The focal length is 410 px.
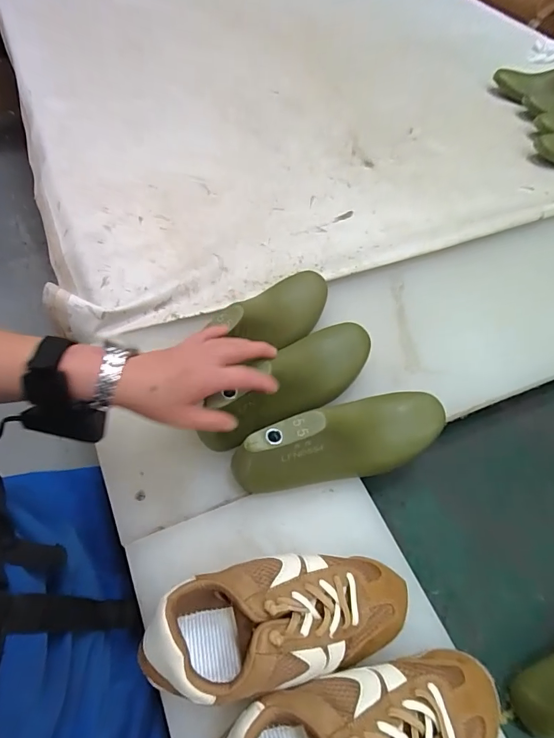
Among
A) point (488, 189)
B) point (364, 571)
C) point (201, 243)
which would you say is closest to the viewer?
point (364, 571)

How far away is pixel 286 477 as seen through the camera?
40.3 cm

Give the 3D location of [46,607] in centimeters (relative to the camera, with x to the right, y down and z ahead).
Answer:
(-17.0, 17.5, 28.2)

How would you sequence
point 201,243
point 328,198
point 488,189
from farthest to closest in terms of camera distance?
point 488,189 > point 328,198 > point 201,243

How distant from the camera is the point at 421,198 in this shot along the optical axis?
748mm

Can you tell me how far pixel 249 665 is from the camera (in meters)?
0.282

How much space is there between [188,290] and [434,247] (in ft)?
1.245

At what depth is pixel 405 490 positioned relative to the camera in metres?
0.486

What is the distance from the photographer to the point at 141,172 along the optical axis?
0.710 meters

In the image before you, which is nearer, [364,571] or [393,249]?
[364,571]

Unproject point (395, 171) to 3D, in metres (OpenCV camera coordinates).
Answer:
(0.207, -0.359, 0.791)

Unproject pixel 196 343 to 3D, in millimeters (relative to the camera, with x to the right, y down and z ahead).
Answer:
(-77, -23, 374)

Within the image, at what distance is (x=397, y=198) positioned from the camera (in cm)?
73.7

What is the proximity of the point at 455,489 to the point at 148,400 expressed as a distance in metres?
0.373

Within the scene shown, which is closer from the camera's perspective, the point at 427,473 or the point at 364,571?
the point at 364,571

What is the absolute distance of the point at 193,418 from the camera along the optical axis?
35.0cm

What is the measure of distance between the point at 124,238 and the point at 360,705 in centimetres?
59.8

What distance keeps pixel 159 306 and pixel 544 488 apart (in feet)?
1.697

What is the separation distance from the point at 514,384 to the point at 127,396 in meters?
0.474

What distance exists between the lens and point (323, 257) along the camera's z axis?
2.071ft

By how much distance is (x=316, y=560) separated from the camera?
1.140 ft

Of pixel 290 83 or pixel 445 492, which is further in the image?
pixel 290 83

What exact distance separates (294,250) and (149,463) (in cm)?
38.2
